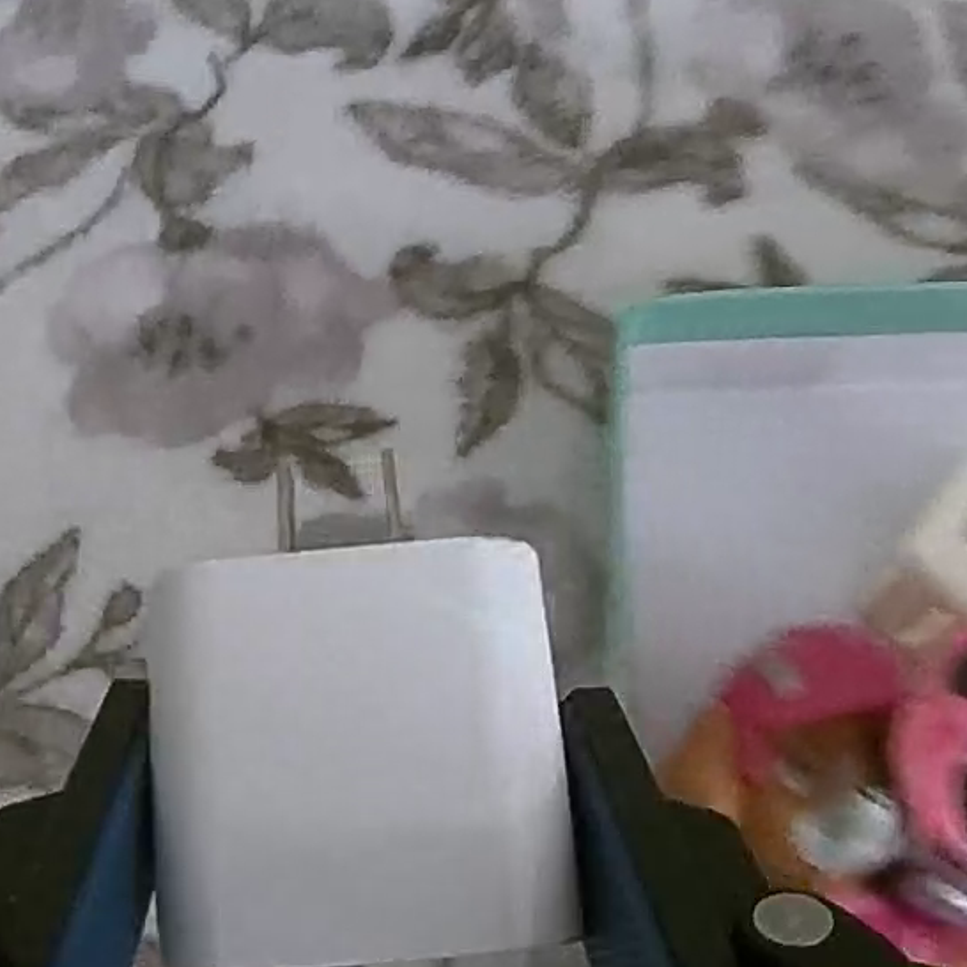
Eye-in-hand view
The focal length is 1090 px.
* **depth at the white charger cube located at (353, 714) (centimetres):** 10.0
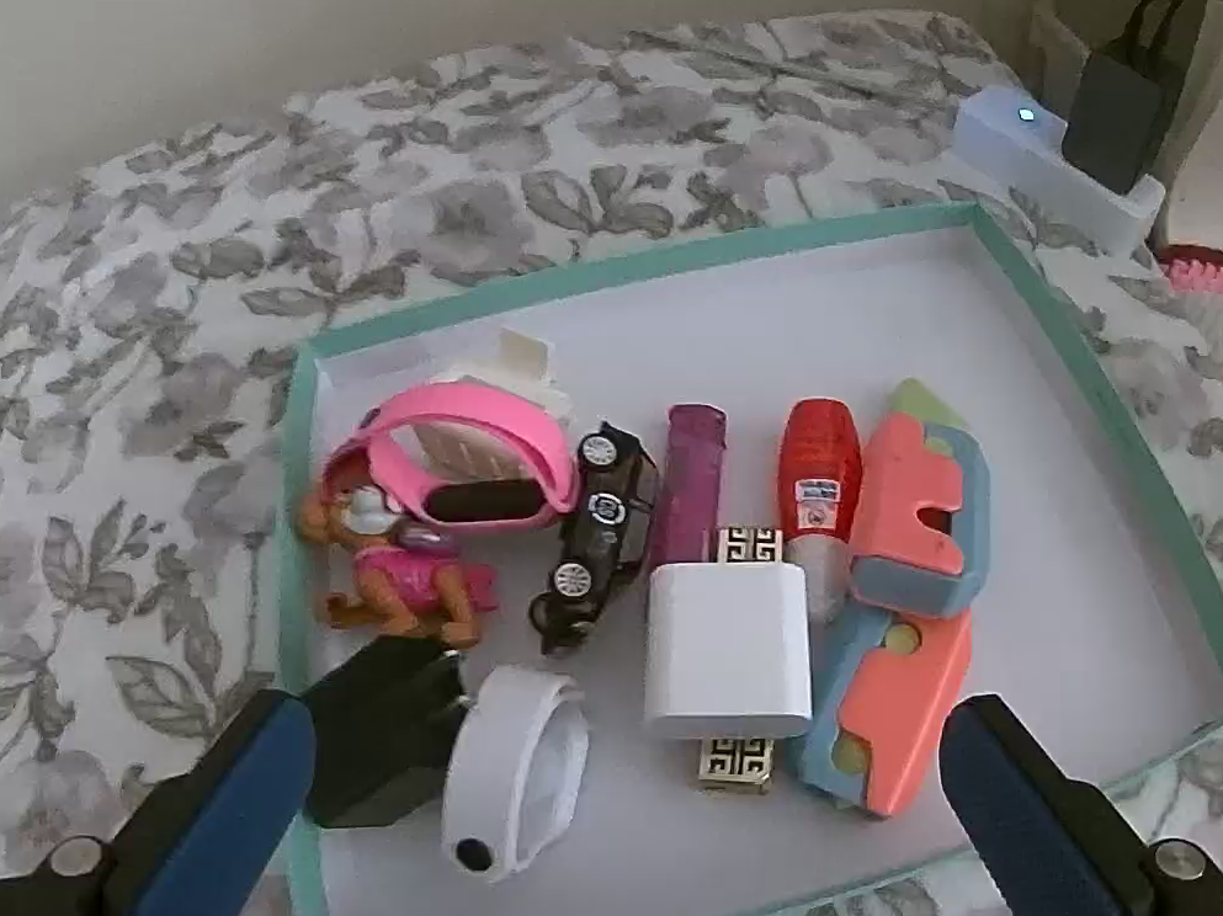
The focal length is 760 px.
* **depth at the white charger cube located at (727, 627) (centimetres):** 18.6
